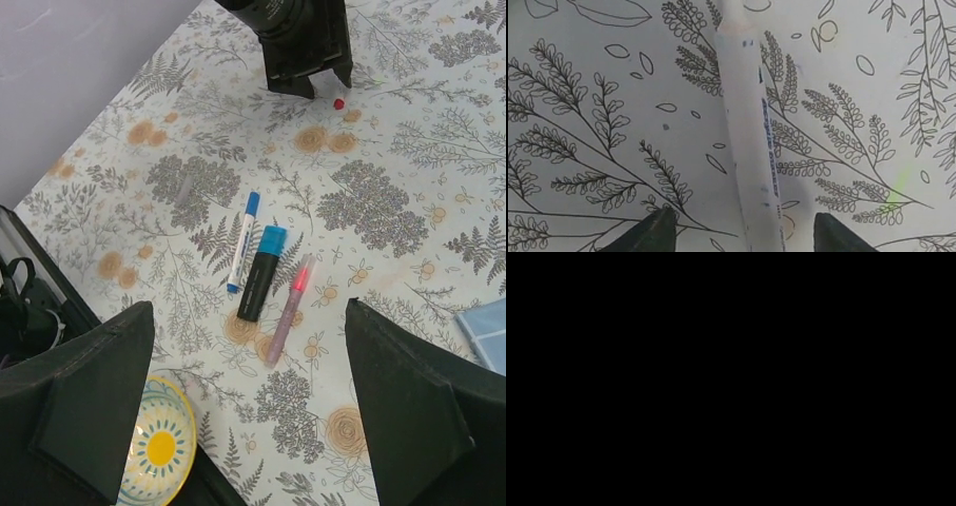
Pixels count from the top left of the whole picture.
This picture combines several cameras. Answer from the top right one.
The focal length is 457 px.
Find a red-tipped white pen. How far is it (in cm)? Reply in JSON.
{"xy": [751, 135], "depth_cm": 13.8}
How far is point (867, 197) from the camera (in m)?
0.160
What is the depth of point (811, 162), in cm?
15.2
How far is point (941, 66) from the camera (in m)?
0.146
